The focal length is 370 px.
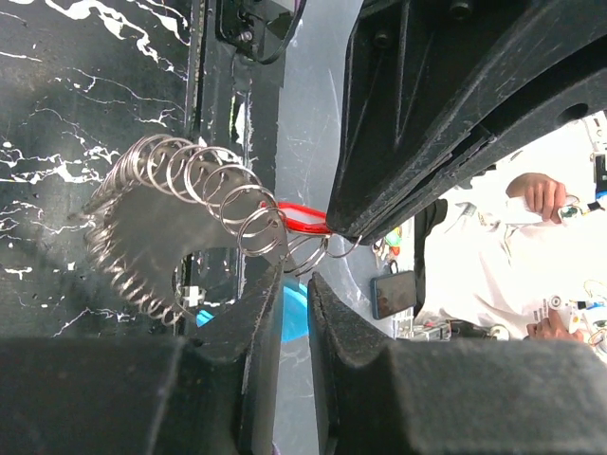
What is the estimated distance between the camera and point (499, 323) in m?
0.96

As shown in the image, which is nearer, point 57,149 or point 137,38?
point 57,149

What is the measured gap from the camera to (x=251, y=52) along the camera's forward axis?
0.45m

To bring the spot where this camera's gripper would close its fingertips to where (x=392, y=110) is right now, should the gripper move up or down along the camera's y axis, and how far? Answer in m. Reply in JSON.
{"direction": "up", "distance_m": 0.059}

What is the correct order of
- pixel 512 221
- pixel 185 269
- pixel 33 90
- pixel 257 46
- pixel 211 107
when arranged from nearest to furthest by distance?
pixel 33 90 → pixel 185 269 → pixel 211 107 → pixel 257 46 → pixel 512 221

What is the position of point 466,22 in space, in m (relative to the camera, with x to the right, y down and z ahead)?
(0.051, -0.063, 0.111)

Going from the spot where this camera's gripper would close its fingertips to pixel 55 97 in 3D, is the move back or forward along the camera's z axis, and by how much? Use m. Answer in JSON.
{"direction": "forward", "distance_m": 0.138}

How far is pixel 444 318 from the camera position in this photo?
976 mm

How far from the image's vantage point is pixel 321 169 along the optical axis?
56.6 centimetres

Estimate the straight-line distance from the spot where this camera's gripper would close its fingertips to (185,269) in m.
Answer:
0.26

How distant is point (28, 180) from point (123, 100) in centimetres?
10.7

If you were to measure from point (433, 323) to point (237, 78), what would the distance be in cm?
78.6

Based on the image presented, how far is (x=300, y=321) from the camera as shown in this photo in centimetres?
19.0

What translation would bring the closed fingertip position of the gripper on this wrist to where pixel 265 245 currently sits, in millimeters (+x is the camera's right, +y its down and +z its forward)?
(-11, -13, 7)

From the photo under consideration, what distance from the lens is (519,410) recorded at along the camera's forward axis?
3.0cm

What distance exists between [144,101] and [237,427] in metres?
0.35

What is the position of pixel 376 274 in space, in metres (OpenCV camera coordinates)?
(0.149, 0.083, 0.698)

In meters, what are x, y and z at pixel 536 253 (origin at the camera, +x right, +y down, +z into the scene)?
(0.632, 0.062, 0.970)

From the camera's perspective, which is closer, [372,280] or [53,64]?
[53,64]

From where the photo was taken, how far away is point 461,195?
1116 millimetres

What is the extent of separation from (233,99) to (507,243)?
34.83 inches

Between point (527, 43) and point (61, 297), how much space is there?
0.33 m

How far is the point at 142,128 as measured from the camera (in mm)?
343

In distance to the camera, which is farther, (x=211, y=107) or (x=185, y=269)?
(x=211, y=107)

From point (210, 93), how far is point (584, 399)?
1.404ft

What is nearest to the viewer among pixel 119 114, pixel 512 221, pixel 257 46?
pixel 119 114

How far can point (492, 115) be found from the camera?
11.7cm
